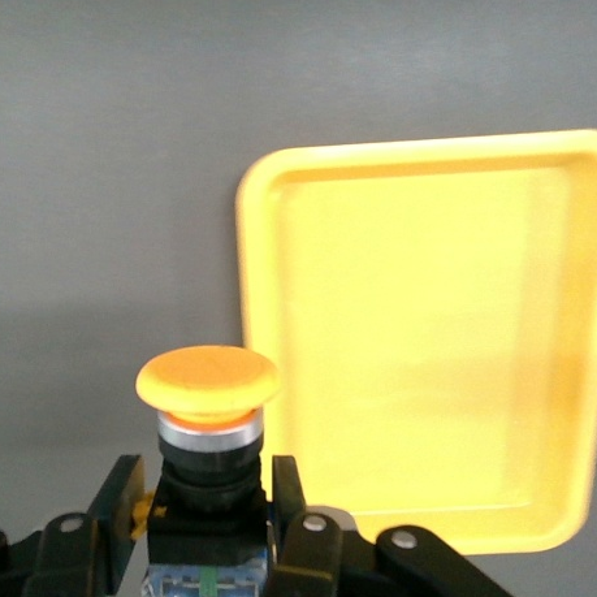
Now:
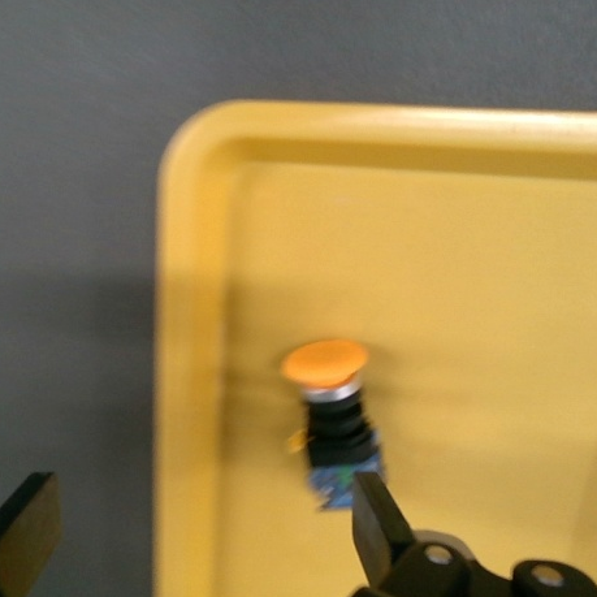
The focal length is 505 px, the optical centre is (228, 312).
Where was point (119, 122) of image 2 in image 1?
[186, 169]
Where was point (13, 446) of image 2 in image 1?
[117, 420]
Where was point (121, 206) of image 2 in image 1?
[192, 227]
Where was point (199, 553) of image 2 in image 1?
hidden
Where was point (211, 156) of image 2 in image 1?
[268, 188]
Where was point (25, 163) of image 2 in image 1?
[114, 205]
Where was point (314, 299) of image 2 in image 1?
[334, 271]
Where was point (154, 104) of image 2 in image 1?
[211, 155]
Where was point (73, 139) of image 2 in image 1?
[151, 184]
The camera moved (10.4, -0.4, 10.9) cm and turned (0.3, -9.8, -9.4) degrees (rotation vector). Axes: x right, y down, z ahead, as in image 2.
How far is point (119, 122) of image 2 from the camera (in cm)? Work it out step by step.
Match in image 1: (186, 169)
Lens distortion: small
With the camera's turn undone = (186, 169) rotated by (-0.3, 9.8, 9.4) degrees = (296, 173)
Shift in x = 296 - 119 = 177 px
Pixels from centre = 296 - 228 = 68 px
Depth = (focal length · move right - pixels from centre · move ahead) / shift = (505 · 10.4 - 68 · 10.9) / 177 = (5252 - 741.2) / 177 = 4510.8 / 177 = 25.5 cm
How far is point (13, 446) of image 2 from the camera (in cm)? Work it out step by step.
Match in image 1: (117, 420)
Lens distortion: small
With the camera's turn undone = (117, 420) rotated by (-0.3, 9.8, 9.4) degrees = (189, 408)
Shift in x = 189 - 13 = 176 px
Pixels from centre = 189 - 228 = -39 px
Depth = (focal length · move right - pixels from centre · move ahead) / shift = (505 · 10.4 - (-39) · 10.9) / 176 = (5252 - (-425.1)) / 176 = 5677.1 / 176 = 32.3 cm
